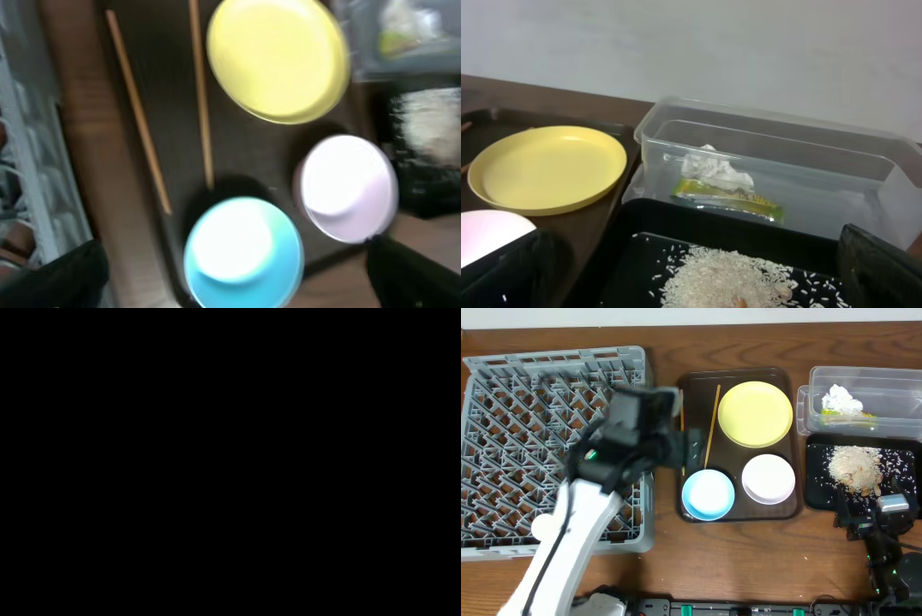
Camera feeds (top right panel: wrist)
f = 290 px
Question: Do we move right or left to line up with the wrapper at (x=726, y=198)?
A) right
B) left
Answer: A) right

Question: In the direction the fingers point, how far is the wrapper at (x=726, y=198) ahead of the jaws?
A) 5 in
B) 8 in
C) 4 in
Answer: B) 8 in

